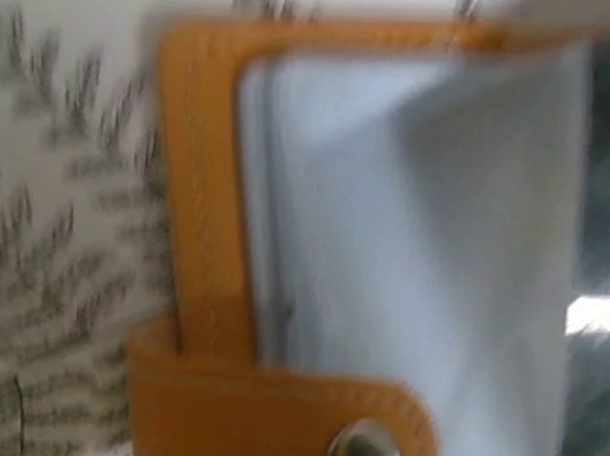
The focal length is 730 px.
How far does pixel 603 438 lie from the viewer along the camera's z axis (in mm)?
132

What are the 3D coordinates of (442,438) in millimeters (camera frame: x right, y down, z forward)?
(24, 37, 124)

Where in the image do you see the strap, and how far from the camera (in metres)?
[279, 440], 0.096 metres

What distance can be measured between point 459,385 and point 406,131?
0.04 m

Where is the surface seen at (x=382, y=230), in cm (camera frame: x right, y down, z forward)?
(1.2, 0.1, 11.6)

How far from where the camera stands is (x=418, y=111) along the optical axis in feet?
0.39

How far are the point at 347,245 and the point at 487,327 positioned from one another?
1.20 inches

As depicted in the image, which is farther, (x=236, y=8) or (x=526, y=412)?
(x=526, y=412)

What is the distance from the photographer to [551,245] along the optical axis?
0.12 m

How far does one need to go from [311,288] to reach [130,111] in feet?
0.12

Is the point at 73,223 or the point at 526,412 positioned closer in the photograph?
the point at 73,223

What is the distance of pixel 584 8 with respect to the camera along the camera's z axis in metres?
0.13

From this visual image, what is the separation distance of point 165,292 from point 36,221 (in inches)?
0.82

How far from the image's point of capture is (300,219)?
0.11m

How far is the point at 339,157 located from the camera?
11.3cm

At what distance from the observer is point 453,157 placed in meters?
0.12

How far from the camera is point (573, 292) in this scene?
4.88 inches
